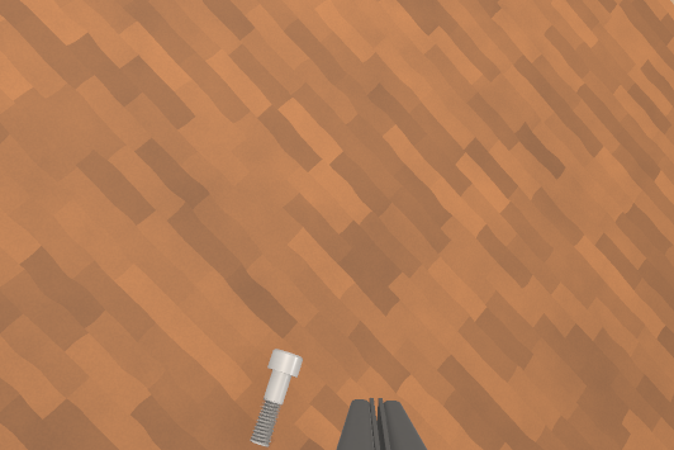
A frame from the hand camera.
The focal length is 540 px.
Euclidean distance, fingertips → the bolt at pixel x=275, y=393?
0.107 metres

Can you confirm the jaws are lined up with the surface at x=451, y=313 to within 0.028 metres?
no

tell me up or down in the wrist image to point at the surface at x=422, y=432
down

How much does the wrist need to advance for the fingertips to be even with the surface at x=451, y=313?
0.138 metres

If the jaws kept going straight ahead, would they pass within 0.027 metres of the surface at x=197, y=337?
no

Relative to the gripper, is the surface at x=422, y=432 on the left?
no

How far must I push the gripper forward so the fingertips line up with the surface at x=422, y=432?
0.111 metres

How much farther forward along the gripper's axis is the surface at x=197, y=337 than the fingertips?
0.100 metres

